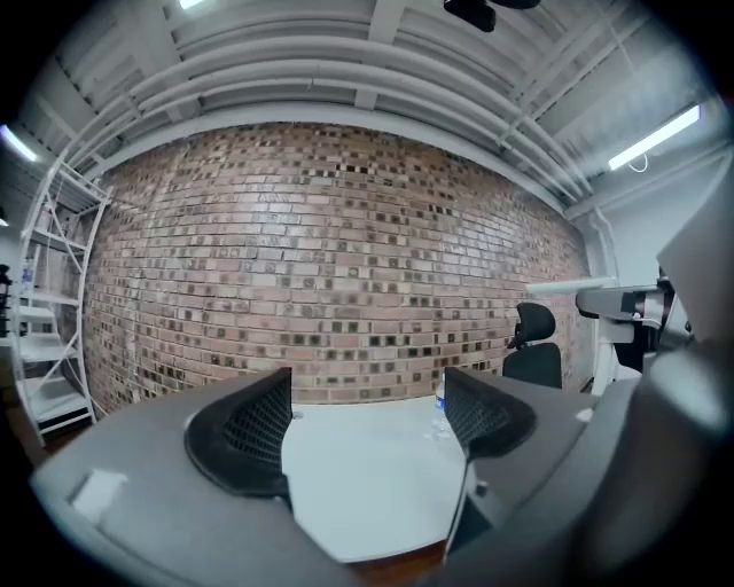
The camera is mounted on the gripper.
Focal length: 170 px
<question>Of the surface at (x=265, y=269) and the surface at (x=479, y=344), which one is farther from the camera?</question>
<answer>The surface at (x=479, y=344)</answer>
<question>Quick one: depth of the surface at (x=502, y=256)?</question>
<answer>~973 millimetres</answer>
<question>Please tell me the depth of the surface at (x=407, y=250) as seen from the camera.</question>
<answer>~829 millimetres</answer>
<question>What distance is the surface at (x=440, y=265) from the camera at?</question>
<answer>~857 millimetres</answer>
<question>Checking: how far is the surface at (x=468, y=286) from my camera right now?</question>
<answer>~877 millimetres</answer>
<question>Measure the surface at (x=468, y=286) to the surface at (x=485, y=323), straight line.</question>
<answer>~248 millimetres</answer>
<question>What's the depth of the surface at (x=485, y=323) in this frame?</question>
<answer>~870 millimetres</answer>
